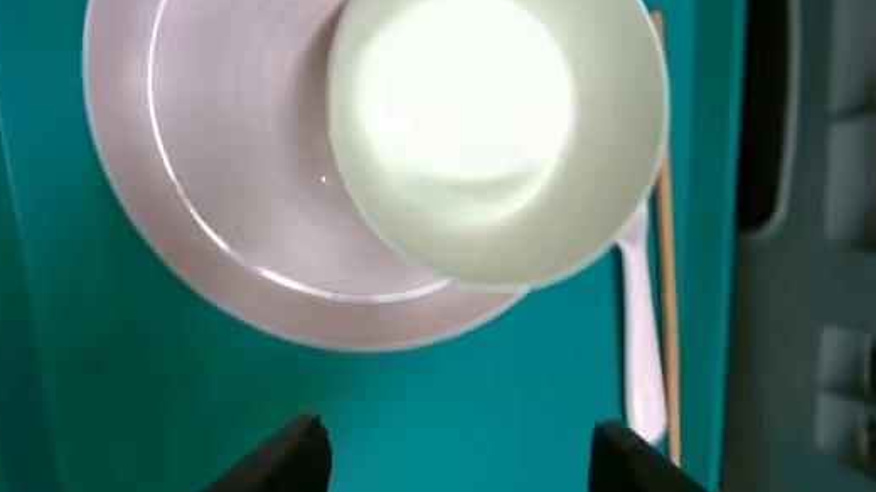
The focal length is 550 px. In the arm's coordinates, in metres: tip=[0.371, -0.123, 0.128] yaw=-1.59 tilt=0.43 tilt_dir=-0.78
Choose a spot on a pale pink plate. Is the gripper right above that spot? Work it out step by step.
Pale pink plate: at (208, 179)
Spot straight below the gripper: (361, 284)
Gap right in the image ≈ -0.054 m
Gap up in the image ≈ 0.042 m
Image right, in the arm's axes = (cos(yaw), sin(yaw)) = (cos(-1.59), sin(-1.59)) = (-0.019, -1.000)
Image up, in the arm's axes = (-sin(yaw), cos(yaw)) = (1.000, -0.019)
Move = gap right × image right + gap up × image up = -0.054 × (-0.019, -1.000) + 0.042 × (1.000, -0.019) = (0.043, 0.053) m
Goal = tip + move = (0.371, -0.123) + (0.043, 0.053) = (0.414, -0.070) m
Length of the move = √(0.043² + 0.053²) = 0.068 m
Lined up (within 0.02 m)? 0.068 ≥ 0.02, so no
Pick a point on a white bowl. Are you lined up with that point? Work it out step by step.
White bowl: at (496, 112)
Spot straight below the gripper: (361, 284)
Gap right in the image ≈ 0.055 m
Gap up in the image ≈ 0.069 m
Image right, in the arm's axes = (cos(yaw), sin(yaw)) = (cos(-1.59), sin(-1.59)) = (-0.019, -1.000)
Image up, in the arm's axes = (-sin(yaw), cos(yaw)) = (1.000, -0.019)
Move = gap right × image right + gap up × image up = 0.055 × (-0.019, -1.000) + 0.069 × (1.000, -0.019) = (0.068, -0.056) m
Goal = tip + move = (0.371, -0.123) + (0.068, -0.056) = (0.439, -0.179) m
Length of the move = √(0.068² + (-0.056)²) = 0.088 m
Lined up (within 0.02 m)? 0.088 ≥ 0.02, so no
